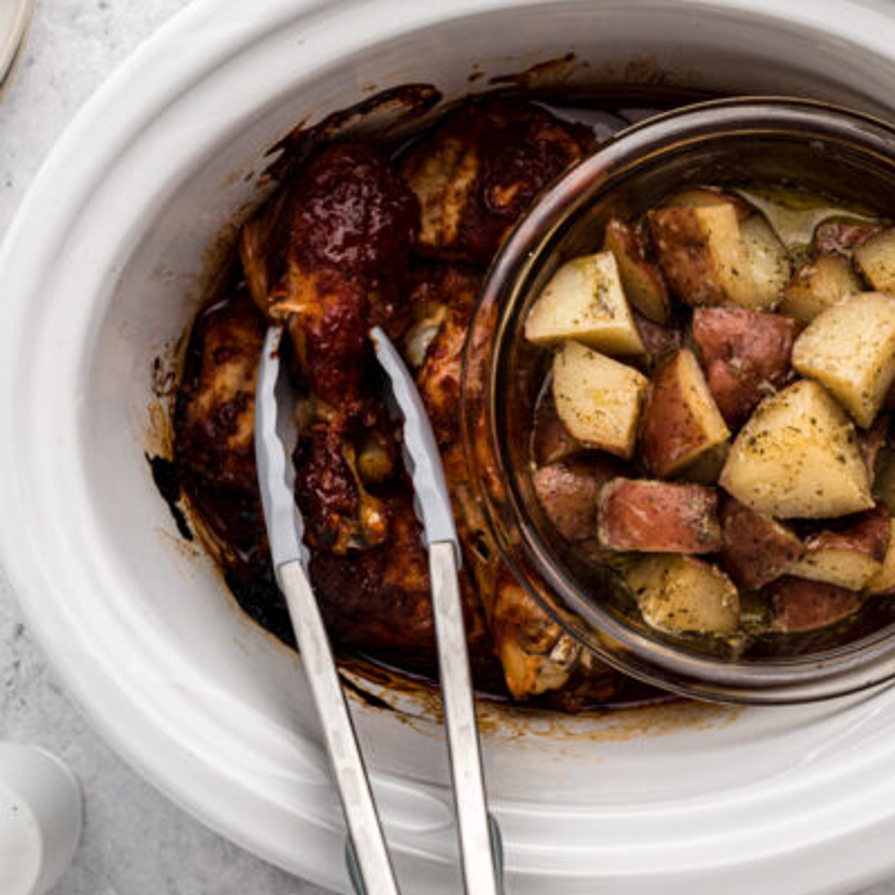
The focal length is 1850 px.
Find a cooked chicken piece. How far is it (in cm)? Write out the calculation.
Position in the image: (494, 584)
Edges: (449, 283), (543, 691)
Apparent size = √((543 - 449)² + (691 - 283)²) = 419 px
Physical size ≈ 12.7 cm
Distance from the camera = focal length × physical size / apparent size = 1850 × 12.7 / 419 = 56.1 cm
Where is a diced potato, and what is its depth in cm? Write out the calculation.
Position in the image: (799, 458)
Edges: (739, 436), (869, 485)
Apparent size = √((869 - 739)² + (485 - 436)²) = 139 px
Physical size ≈ 3.8 cm
Distance from the camera = focal length × physical size / apparent size = 1850 × 3.8 / 139 = 50.6 cm
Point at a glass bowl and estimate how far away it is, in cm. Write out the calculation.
Position in the image: (844, 180)
Edges: (750, 99), (799, 700)
Apparent size = √((799 - 750)² + (700 - 99)²) = 603 px
Physical size ≈ 17.2 cm
Distance from the camera = focal length × physical size / apparent size = 1850 × 17.2 / 603 = 52.8 cm
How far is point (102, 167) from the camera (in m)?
0.507
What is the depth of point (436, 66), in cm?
55.0
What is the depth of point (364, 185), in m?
0.556
